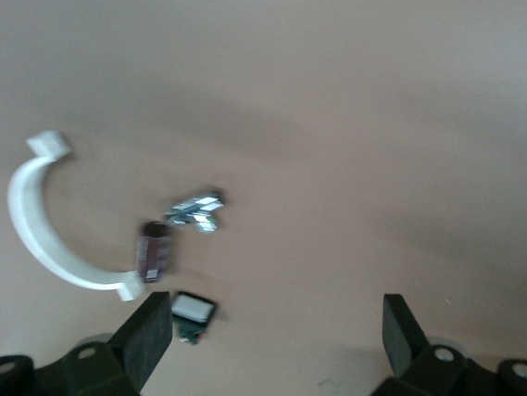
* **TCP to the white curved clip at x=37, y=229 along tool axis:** 23.4 cm.
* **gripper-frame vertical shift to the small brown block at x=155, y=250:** 3.0 cm down.
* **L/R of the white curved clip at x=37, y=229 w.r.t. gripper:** Left.
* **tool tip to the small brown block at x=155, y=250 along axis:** 19.8 cm.
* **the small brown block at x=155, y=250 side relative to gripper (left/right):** Left.
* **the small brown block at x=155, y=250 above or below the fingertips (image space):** Above.
